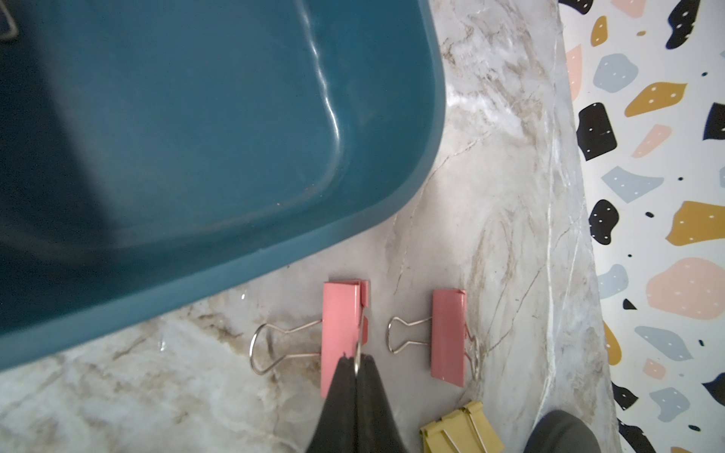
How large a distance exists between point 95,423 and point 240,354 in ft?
0.164

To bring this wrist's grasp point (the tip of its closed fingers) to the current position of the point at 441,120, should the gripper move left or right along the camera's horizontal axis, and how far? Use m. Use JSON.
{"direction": "right", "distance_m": 0.029}

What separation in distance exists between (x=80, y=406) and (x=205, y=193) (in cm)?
8.3

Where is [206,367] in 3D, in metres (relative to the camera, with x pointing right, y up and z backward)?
(-0.065, -0.057, -0.109)

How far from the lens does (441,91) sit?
92mm

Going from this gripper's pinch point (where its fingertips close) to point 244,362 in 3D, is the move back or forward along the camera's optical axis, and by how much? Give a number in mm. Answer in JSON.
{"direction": "forward", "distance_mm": 21}

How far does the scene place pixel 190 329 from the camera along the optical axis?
107mm

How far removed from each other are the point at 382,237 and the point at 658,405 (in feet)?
1.289

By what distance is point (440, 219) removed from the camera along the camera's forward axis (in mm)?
177

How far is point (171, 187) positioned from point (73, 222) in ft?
0.103

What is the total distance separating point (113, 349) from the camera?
0.314 ft

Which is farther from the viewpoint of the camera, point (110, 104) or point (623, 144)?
point (623, 144)

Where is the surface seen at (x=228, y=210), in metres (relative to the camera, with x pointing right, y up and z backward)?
(-0.057, 0.006, -0.113)

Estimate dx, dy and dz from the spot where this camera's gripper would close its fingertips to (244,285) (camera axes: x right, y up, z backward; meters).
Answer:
(-0.053, 0.025, -0.022)

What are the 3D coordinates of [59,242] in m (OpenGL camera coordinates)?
(-0.103, -0.006, -0.088)

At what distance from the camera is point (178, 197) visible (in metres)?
0.105

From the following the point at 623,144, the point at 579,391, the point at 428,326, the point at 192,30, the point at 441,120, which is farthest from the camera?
the point at 623,144

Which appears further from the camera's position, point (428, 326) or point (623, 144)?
point (623, 144)

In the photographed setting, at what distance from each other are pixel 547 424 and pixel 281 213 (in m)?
0.268

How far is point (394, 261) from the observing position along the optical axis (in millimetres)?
158

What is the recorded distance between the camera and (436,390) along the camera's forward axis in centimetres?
16.7

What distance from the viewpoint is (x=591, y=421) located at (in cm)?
25.6

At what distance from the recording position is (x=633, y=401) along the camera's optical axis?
11.91 inches

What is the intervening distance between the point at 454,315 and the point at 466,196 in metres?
0.083

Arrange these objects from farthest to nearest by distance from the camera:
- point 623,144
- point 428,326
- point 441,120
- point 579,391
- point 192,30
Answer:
1. point 623,144
2. point 579,391
3. point 428,326
4. point 192,30
5. point 441,120

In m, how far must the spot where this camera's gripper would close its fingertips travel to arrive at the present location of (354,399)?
0.022
